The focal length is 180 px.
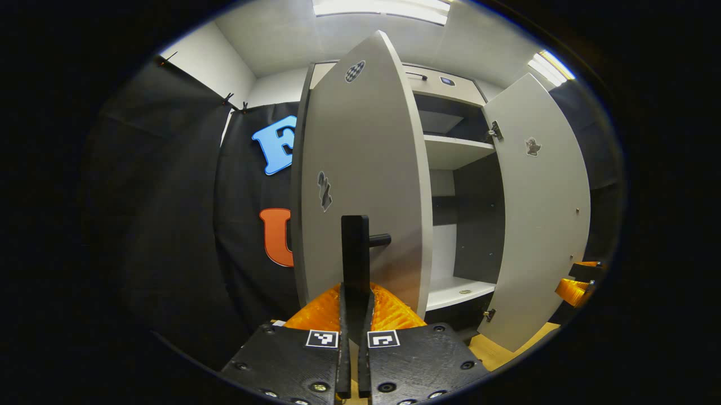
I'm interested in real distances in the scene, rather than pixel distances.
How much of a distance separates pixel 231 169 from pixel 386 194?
2.522 ft

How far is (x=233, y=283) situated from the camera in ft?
1.805

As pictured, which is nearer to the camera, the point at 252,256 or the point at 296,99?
the point at 252,256

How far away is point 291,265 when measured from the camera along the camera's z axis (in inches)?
23.73

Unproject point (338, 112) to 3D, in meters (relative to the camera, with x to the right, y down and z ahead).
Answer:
(-0.027, -0.140, 0.208)

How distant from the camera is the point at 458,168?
0.542 metres

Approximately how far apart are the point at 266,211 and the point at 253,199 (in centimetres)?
8.2

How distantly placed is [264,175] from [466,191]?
0.758 meters

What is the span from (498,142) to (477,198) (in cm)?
21.1

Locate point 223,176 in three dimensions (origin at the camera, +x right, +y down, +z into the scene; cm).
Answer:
(-58.4, -14.4, 60.8)

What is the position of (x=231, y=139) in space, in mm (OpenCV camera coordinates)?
(-610, -357, 645)

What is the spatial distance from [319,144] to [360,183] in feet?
0.413

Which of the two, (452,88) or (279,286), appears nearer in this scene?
(452,88)

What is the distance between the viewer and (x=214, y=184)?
1.923 ft

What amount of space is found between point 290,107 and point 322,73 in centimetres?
54.0

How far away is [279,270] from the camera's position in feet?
1.939

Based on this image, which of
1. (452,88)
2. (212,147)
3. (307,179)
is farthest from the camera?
(212,147)

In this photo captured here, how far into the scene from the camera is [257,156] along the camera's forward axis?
0.668m

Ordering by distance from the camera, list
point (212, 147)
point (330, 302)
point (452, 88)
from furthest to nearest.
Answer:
point (212, 147)
point (452, 88)
point (330, 302)

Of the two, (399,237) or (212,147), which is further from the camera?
(212,147)

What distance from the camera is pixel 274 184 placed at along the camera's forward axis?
2.161 feet

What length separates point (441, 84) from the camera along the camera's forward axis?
33.3 centimetres

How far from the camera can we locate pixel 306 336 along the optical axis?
58 millimetres
